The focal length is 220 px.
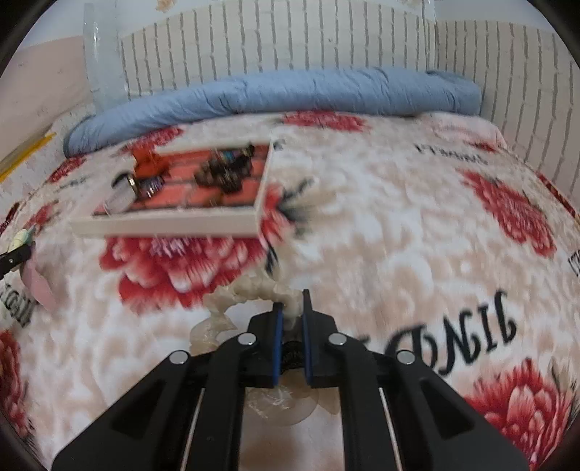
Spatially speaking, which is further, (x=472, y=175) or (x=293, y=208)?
(x=472, y=175)

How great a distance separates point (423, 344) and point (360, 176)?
26.2cm

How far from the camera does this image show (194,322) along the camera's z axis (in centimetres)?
16.9

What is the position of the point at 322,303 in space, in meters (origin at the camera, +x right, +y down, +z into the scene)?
(0.026, 0.056, 0.182)

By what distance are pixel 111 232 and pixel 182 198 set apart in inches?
4.78

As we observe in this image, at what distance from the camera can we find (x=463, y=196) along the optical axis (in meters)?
0.293

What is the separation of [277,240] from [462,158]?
55.8cm

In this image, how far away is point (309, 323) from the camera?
0.090 meters

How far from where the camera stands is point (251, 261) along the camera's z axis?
0.222 m

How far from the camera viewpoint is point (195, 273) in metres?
0.208

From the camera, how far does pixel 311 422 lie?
0.354 feet

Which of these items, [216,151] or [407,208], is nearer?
[407,208]

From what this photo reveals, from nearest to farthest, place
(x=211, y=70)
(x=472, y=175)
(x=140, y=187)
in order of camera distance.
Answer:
(x=140, y=187), (x=472, y=175), (x=211, y=70)

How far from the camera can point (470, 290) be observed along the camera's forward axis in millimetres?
168

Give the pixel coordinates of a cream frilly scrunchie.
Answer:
[250,294]

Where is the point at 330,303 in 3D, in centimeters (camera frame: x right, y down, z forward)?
(3.4, 5.6, 18.1)

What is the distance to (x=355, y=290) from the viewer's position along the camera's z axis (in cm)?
18.8

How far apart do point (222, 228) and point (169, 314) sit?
0.351 ft
